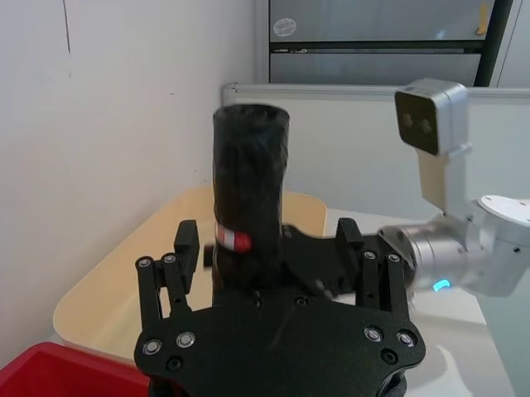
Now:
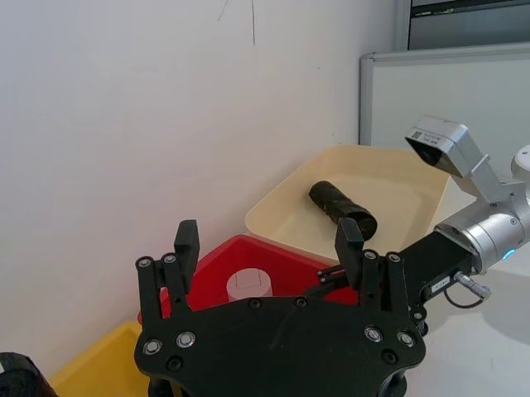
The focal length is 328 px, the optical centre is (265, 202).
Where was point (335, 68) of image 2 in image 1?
[193, 95]
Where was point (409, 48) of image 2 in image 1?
[270, 82]
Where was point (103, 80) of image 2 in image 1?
out of view
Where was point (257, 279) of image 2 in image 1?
out of view
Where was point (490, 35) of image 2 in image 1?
[340, 77]
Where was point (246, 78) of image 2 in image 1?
[56, 98]
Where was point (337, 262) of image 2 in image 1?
hidden
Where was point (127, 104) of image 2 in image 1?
out of view
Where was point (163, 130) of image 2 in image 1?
out of view
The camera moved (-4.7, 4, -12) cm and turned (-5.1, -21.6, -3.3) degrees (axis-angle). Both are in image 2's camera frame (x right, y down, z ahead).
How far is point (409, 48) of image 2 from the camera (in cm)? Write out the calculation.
Match in image 1: (270, 82)
Lens distortion: small
Corrected for the turn = (270, 82) rotated by (5.1, 21.6, 3.3) degrees = (413, 39)
Parallax in y = 39 - 48 = -9 px, too small to triangulate
Estimated depth ≈ 97.9 cm
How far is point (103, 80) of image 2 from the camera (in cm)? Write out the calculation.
Match in image 1: out of view, so can't triangulate
Estimated depth ≈ 35.1 cm
